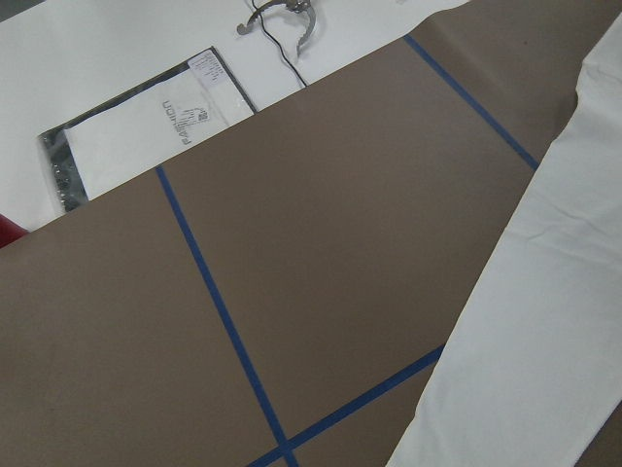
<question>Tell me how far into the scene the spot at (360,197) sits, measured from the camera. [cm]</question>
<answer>The spot at (360,197) sits about 56 centimeters away.</answer>
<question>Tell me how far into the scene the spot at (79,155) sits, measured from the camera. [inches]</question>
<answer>Maybe 31 inches.</answer>
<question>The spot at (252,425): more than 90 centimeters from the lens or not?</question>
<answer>nope</answer>
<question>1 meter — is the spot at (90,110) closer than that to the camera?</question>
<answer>yep</answer>
